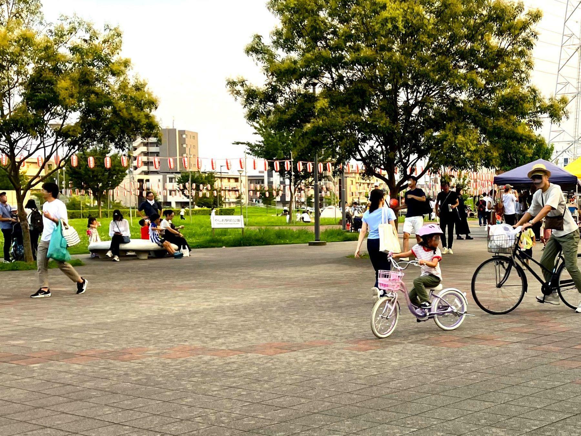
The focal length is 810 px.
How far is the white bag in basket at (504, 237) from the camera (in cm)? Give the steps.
Opposite edges: (488, 230), (520, 230)
Physical size ≈ 38.9 cm
Size in pixels = 520 − 488 = 32 px
Depth = focal length × physical size / size in pixels = 810 × 38.9 / 32 = 984.7 cm
